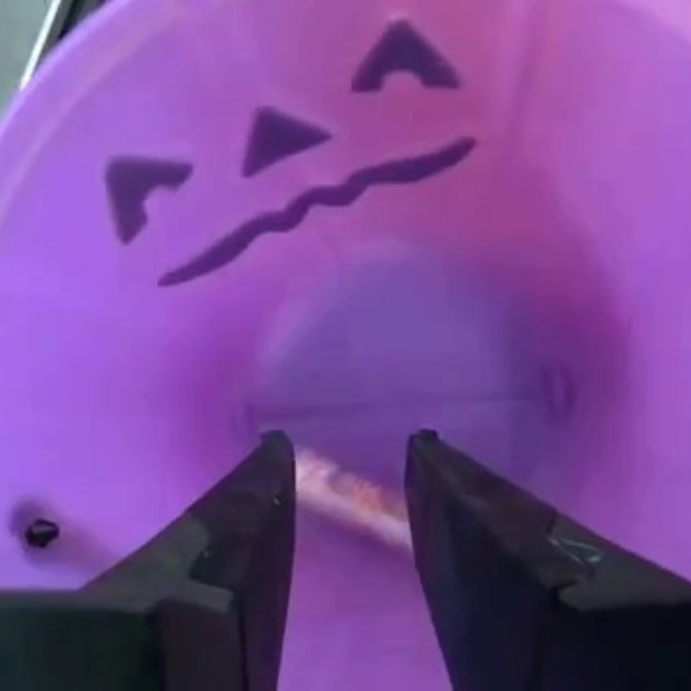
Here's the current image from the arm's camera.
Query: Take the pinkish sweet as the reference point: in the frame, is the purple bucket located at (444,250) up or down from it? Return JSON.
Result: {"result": "up"}
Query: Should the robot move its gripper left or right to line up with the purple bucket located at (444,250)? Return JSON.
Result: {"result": "right"}
